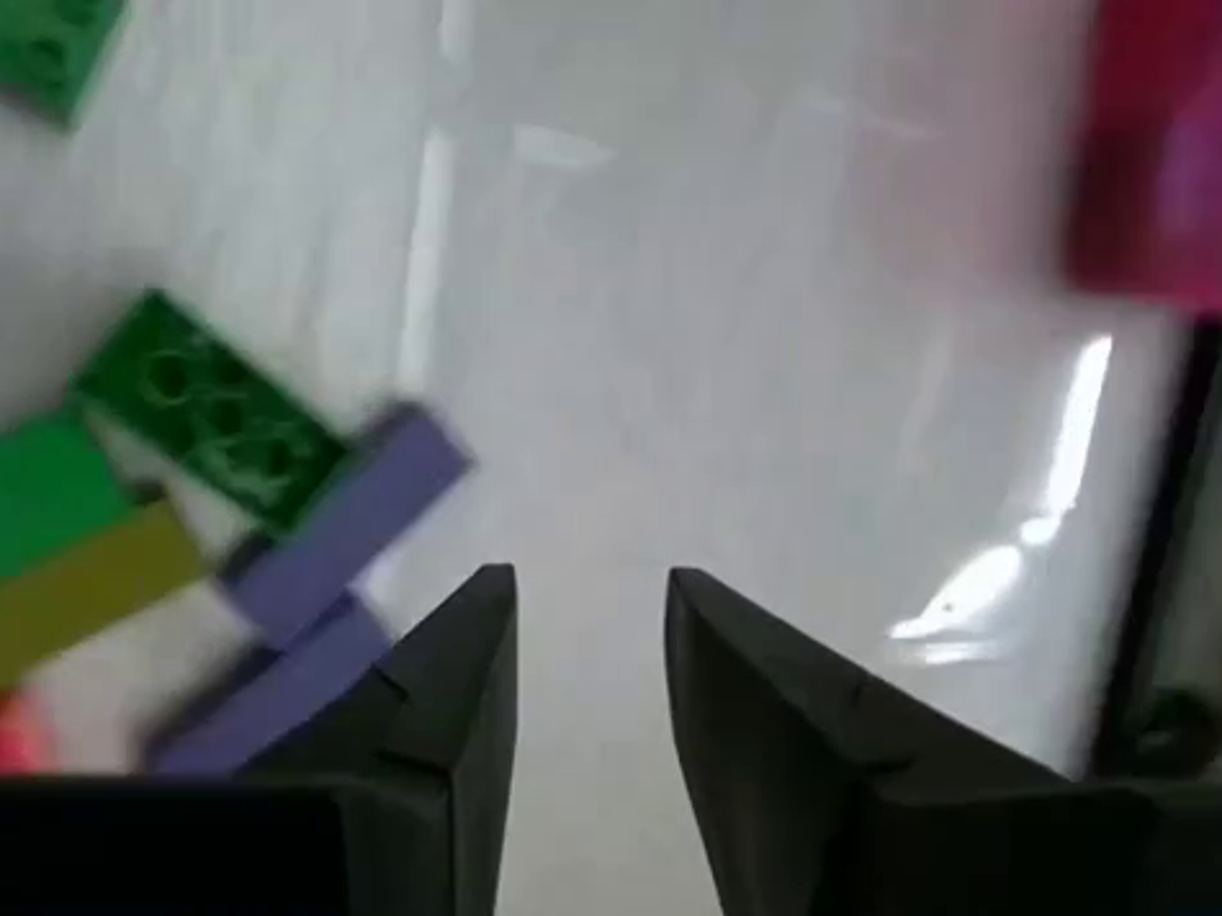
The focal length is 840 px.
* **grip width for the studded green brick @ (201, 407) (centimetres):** 2.9
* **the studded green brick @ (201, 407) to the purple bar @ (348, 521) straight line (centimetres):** 4.9
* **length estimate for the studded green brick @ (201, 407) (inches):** 2.4
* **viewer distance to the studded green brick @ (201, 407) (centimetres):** 20.3
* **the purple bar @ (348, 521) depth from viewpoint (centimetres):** 22.8
